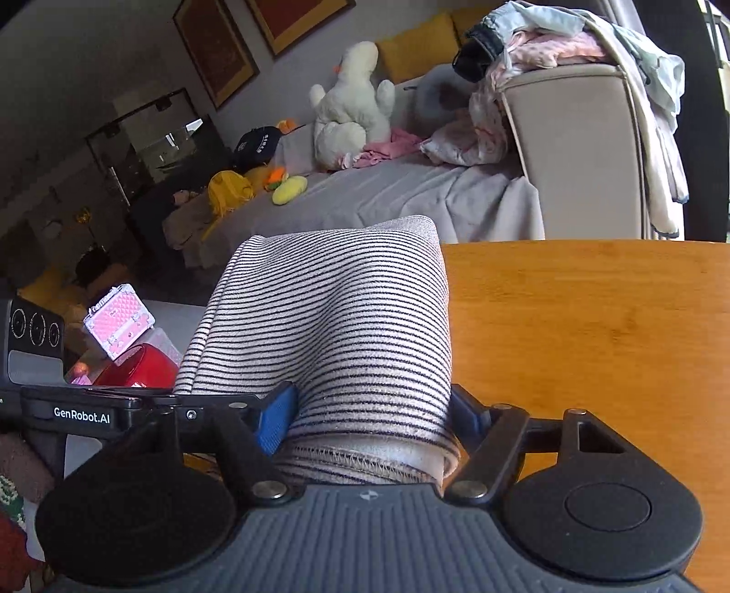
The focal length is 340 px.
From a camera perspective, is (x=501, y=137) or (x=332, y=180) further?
(x=332, y=180)

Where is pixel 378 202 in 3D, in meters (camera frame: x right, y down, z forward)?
(0.026, -0.278, 0.848)

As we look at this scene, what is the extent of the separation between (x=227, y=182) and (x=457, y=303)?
187.9 centimetres

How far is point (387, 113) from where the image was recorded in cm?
116.1

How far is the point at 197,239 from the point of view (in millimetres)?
1812

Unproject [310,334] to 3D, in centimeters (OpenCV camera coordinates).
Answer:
(-2.6, 1.1, 14.8)

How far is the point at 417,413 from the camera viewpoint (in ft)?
0.346

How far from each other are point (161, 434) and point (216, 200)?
1.985m

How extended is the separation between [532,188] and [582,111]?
187 mm

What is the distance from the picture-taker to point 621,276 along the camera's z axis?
19.1 cm

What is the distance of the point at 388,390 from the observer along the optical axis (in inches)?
4.35

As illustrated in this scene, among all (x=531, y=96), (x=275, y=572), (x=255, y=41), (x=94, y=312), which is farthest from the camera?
(x=255, y=41)

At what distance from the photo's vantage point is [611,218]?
1.645 ft

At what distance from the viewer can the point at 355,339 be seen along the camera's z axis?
0.419 ft

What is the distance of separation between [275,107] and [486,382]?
89.14 inches

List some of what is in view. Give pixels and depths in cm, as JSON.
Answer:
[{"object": "wooden table", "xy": [593, 342], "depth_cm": 16.5}, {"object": "grey cover", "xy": [411, 196], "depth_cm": 78.2}, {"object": "white plush toy", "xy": [351, 105], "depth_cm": 120.8}]

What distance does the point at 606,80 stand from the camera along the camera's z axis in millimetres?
350

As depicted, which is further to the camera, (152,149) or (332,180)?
(152,149)
